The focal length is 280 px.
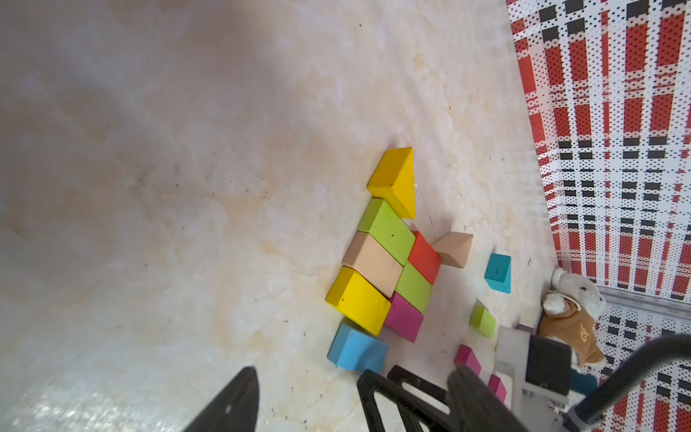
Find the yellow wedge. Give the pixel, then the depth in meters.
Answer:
[395,183], 0.221 meters

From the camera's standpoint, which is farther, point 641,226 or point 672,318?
point 672,318

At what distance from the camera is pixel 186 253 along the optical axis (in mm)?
153

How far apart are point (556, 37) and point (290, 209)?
531 mm

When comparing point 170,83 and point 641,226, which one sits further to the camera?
point 641,226

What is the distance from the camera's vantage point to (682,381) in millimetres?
639

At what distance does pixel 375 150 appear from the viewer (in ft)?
0.80

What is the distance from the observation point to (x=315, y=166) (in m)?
0.20

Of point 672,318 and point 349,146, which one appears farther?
point 672,318

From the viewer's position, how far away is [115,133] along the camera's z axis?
131 millimetres

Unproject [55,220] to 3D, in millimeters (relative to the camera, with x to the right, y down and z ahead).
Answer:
(-121, 2, 121)

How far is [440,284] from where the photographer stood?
0.34 m

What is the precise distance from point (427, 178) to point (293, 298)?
7.32 inches

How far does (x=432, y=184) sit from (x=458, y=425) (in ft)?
0.82

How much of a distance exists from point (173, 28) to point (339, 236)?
153mm

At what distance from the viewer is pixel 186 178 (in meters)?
0.15

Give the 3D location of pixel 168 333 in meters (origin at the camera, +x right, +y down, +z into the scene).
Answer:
(-0.093, 0.058, 0.150)

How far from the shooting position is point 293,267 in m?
0.20
